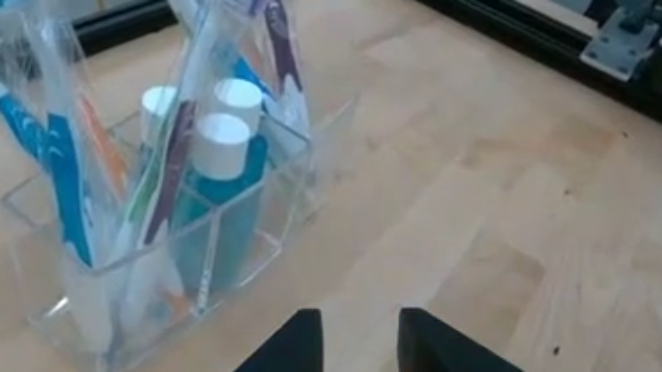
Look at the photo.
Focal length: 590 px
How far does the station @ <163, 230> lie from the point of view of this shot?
0.229m
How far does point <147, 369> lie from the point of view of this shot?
0.257m
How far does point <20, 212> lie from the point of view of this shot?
0.203m
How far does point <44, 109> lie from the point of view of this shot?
0.181m
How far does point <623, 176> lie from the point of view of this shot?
0.480m
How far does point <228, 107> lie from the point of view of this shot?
0.257m
